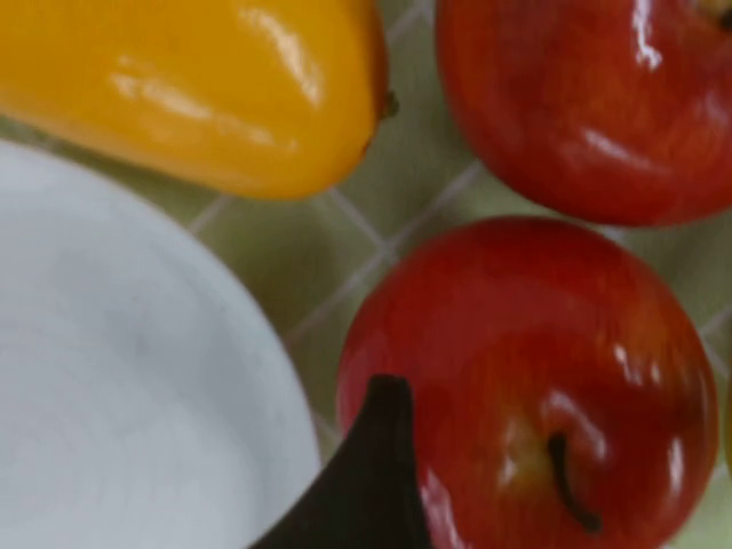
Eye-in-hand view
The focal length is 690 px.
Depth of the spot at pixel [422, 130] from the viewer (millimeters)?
roughly 181 mm
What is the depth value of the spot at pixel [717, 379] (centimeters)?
roughly 19.8 cm
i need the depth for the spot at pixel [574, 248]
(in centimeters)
roughly 13.6 cm
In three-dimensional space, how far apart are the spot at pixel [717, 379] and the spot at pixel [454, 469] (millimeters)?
roughly 112 mm
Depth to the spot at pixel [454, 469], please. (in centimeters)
roughly 12.5 cm
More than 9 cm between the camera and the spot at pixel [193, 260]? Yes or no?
yes
